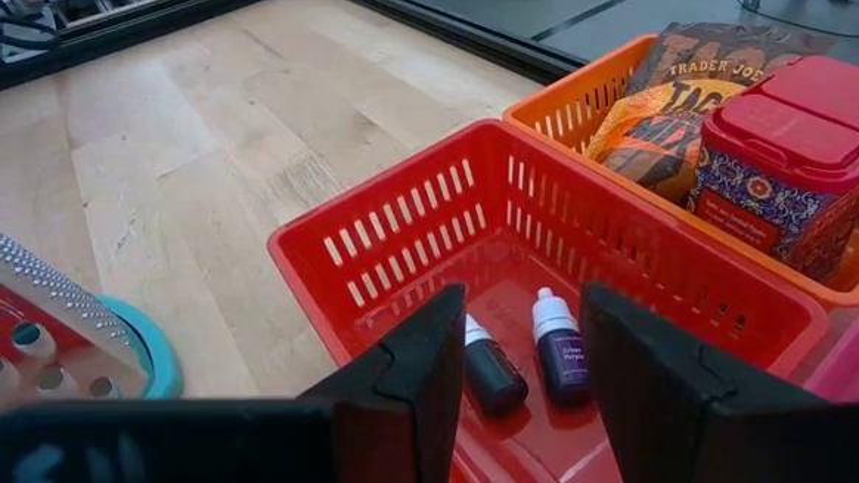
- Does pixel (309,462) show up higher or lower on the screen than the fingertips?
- lower
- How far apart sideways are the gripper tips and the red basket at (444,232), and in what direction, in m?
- 0.025m left
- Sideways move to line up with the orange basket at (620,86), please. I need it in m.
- 0.067m right
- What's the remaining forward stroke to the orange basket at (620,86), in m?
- 0.169m
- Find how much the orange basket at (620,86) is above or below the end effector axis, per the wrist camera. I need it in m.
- 0.033m up
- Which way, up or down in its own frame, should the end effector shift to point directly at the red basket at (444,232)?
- down
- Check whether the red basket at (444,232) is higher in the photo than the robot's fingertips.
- yes
